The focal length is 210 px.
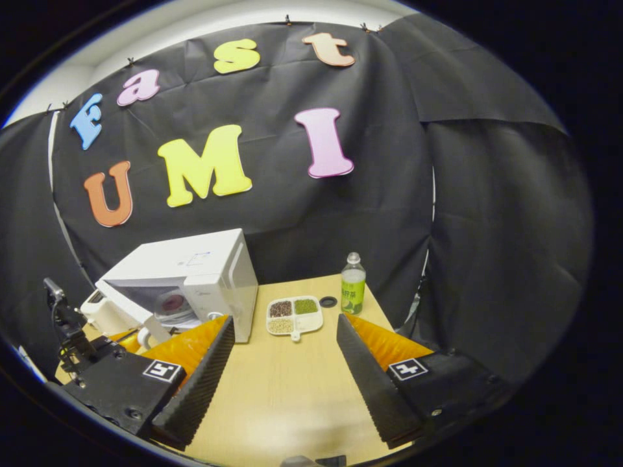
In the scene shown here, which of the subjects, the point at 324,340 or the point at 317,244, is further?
the point at 317,244

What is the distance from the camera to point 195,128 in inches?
24.48

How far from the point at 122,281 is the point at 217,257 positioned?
1.004ft

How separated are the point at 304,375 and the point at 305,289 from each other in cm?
35.3

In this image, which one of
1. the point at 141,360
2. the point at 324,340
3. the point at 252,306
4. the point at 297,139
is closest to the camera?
the point at 141,360

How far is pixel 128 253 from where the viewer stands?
2.323 ft

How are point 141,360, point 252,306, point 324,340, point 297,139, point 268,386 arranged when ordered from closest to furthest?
1. point 141,360
2. point 268,386
3. point 324,340
4. point 252,306
5. point 297,139

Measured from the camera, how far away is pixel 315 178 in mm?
747

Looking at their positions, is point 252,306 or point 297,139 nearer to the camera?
point 252,306

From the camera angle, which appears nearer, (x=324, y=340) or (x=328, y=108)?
(x=324, y=340)

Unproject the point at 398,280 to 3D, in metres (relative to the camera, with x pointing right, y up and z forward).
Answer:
(0.436, -0.255, 0.937)

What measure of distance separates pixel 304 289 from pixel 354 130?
69.2 centimetres

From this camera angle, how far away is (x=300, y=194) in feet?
2.495

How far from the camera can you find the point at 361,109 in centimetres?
67.5

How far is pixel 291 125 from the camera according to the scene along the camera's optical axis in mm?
683

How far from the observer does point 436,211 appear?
80.6 cm

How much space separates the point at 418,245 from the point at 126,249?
139.8 centimetres

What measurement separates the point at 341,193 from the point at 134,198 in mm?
872

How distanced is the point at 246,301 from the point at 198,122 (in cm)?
77.2

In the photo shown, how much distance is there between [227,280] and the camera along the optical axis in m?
0.429

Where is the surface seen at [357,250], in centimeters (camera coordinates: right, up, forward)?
(19.6, -7.7, 85.4)

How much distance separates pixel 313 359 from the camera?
1.351 ft

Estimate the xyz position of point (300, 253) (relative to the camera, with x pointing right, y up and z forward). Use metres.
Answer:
(-0.042, -0.090, 0.830)
